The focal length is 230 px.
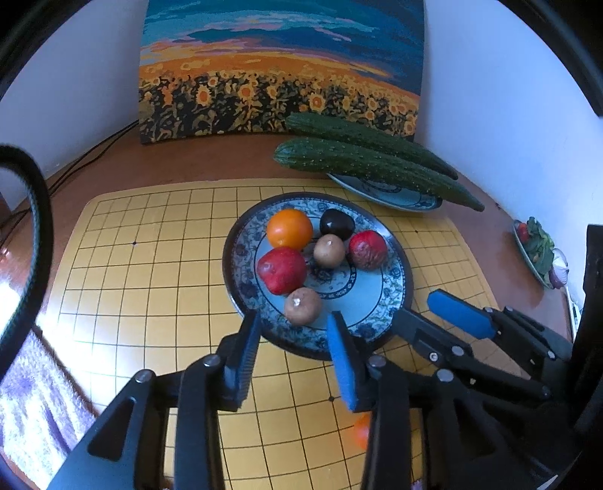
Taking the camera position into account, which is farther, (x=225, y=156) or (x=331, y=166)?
(x=225, y=156)

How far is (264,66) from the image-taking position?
0.829ft

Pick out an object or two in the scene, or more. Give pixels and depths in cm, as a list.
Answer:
- plate [381, 301]: 16.8 cm

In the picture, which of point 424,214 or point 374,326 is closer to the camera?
point 374,326

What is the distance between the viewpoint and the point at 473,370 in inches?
2.73

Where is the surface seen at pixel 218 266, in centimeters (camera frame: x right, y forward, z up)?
(-5.6, 17.1, -0.8)

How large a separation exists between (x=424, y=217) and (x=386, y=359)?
0.237m

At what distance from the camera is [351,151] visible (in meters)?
0.203

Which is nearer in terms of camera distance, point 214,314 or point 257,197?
point 214,314

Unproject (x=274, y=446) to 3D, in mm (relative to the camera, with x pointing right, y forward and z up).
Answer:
(-10, 103, -113)

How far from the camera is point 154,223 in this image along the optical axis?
0.185 meters

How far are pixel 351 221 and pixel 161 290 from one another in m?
0.158

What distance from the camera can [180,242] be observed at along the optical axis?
17.8 cm

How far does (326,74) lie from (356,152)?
0.201 metres

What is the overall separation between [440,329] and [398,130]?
403 mm

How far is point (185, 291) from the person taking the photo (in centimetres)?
15.4

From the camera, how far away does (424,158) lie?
27.1cm

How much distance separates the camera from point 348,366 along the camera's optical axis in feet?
0.253
